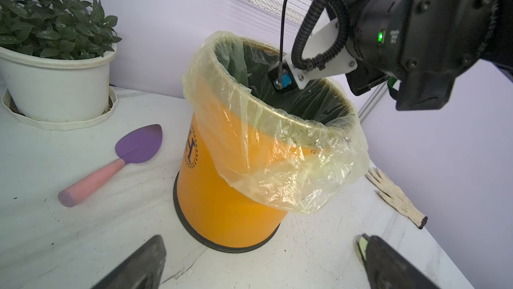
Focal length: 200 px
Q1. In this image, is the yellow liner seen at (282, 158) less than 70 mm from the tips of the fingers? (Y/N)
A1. N

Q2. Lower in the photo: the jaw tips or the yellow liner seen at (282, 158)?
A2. the jaw tips

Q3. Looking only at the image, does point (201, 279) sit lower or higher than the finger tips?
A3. lower

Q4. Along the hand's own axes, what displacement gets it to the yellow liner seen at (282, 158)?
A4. right 13 mm, down 24 mm and forward 107 mm

